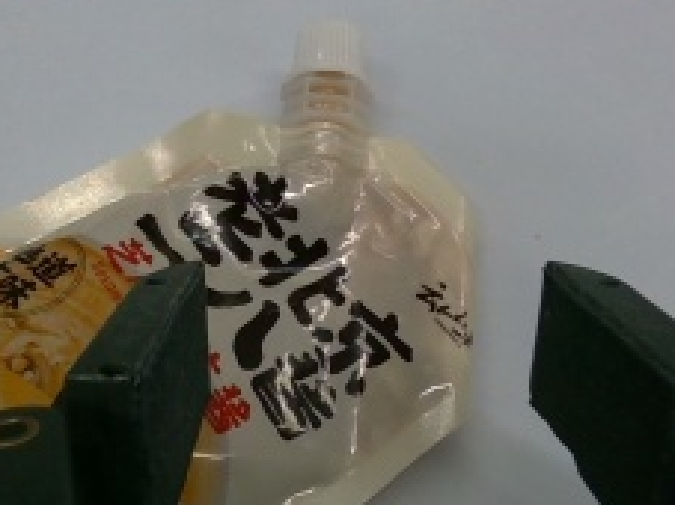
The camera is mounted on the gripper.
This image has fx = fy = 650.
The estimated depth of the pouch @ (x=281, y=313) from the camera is 5 inches.
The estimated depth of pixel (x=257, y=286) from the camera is 5 inches.
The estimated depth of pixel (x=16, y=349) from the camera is 5 inches.
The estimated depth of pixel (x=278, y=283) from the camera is 6 inches.
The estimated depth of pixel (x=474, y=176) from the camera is 6 inches.
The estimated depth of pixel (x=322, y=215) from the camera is 6 inches.
